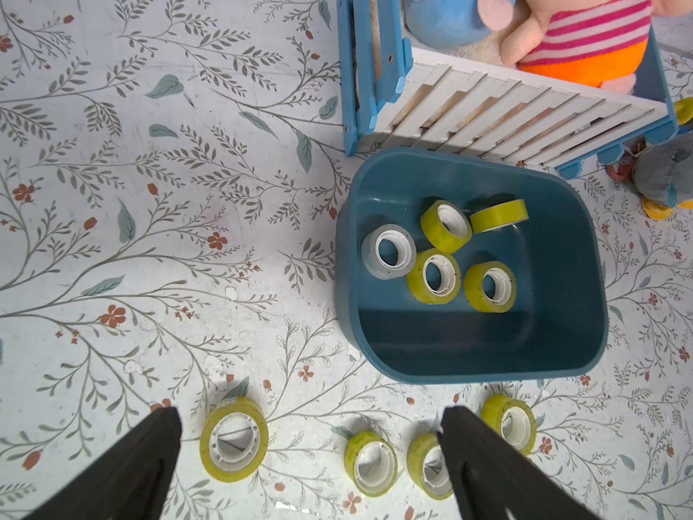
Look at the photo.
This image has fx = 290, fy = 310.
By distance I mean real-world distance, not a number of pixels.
[request] Quick check: how far is the spot at pixel [146, 207] from the spot at pixel [248, 362]? Reply in plain English.
[reply] The straight-line distance between the spot at pixel [146, 207] and the spot at pixel [248, 362] is 5.5 inches.
[request] Depth estimate for the spot at pixel [248, 362], please. Reply in plain English.
[reply] The spot at pixel [248, 362] sits 9.0 inches from the camera.
[request] In this picture, how far from the camera is the spot at pixel [512, 389]? Reply in plain English.
[reply] The scene depth at the spot at pixel [512, 389] is 12.3 inches.
[request] What's the camera depth reading for the spot at pixel [367, 56]? Reply in plain English.
[reply] Looking through the camera, the spot at pixel [367, 56] is about 9.7 inches away.
